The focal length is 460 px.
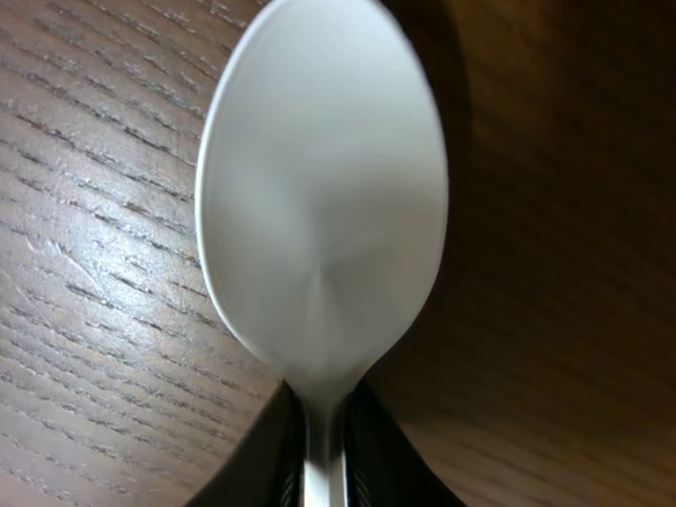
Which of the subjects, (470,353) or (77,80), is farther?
(470,353)

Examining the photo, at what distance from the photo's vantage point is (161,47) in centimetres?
6.9

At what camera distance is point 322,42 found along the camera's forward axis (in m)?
0.068

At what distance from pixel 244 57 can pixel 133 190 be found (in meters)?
0.029

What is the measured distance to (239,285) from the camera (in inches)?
3.23

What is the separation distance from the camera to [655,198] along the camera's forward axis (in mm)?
81

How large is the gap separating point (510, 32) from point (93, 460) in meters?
0.119

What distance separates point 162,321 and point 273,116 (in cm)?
4.5

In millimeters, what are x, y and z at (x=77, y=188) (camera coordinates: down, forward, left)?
(-11, 77, 45)

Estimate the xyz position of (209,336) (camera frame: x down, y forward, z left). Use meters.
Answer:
(0.016, 0.090, 0.025)

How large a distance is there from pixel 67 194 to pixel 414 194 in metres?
0.060

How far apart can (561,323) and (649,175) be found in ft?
0.099

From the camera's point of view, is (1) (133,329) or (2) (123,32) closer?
(2) (123,32)

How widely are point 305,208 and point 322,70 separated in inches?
0.86

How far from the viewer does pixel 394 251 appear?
0.081 m

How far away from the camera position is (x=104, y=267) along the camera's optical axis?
0.083 m

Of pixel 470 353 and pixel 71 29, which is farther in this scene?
pixel 470 353

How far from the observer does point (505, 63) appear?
0.234 feet

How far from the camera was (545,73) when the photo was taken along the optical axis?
7.2cm

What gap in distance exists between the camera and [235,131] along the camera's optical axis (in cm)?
7.2

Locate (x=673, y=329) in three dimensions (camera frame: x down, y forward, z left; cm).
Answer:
(1.5, 9.2, -6.5)
